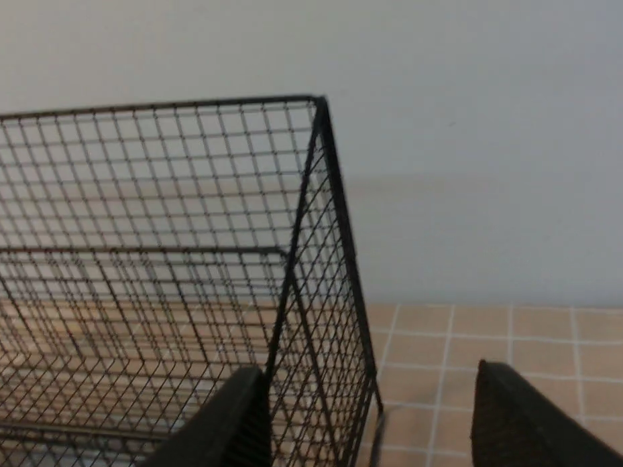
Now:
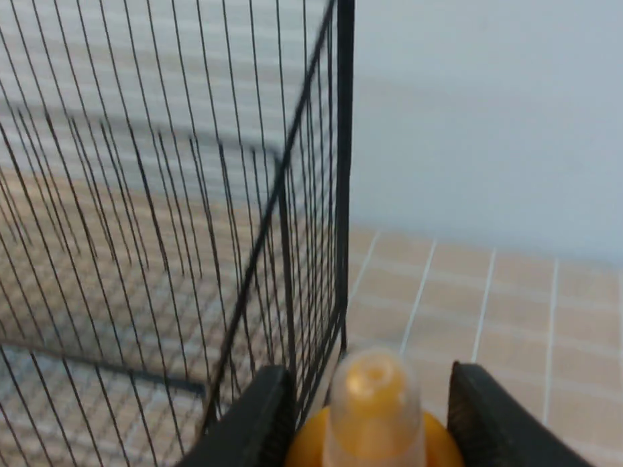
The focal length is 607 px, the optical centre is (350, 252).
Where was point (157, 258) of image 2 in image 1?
[197, 352]
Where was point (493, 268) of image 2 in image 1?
[513, 320]
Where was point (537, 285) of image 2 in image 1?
[558, 330]
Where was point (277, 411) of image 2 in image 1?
on the gripper
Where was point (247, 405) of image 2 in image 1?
on the gripper
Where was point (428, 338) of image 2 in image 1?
[460, 392]
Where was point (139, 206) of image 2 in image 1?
[178, 308]
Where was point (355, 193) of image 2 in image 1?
[373, 269]
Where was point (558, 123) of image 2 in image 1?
[548, 177]
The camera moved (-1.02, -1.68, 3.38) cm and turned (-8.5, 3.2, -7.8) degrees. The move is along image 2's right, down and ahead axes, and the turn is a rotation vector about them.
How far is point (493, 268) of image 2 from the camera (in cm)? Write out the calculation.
Same point in image 1: (513, 320)
Lens distortion: small
Corrected for the turn = (513, 320) rotated by (8.5, -3.2, 7.8) degrees = (472, 248)
Disparity in x = 472 − 493 = -21 px
Pixels from centre = 472 − 350 = 122 px
Depth = (focal length × move right − pixels from centre × move ahead) / disparity = (607 × (-1.02) − 122 × 3.38) / (-21) = (-619.14 − 412.36) / (-21) = -1031.5 / (-21) = 49.1 cm
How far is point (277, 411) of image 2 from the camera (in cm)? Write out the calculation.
Same point in image 1: it moves with the camera, so can't triangulate
Depth by eye ≈ 9.7 cm
